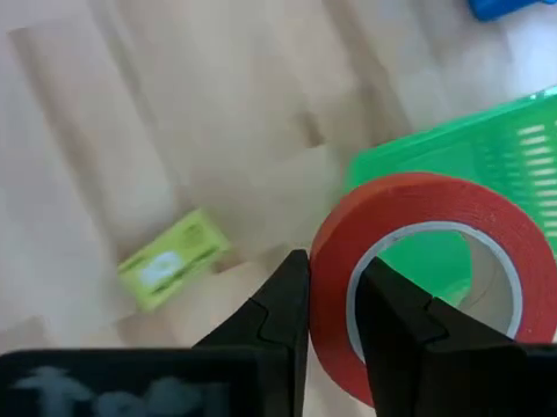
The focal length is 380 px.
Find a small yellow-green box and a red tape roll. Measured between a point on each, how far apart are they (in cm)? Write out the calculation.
Small yellow-green box: pixel (190, 244), depth: about 19.4 cm
Red tape roll: pixel (404, 200), depth: about 9.3 cm
Difference in the image plane: about 8.5 cm
Depth difference = 19.4 - 9.3 = 10.1 cm
Total distance = sqrt(difference in the image plane^2 + depth difference^2) = sqrt(8.5^2 + 10.1^2) = 13.2 cm
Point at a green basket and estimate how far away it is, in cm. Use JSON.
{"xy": [533, 148], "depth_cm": 23.5}
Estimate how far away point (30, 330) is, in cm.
18.8
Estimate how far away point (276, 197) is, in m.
0.216
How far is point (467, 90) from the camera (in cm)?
24.3
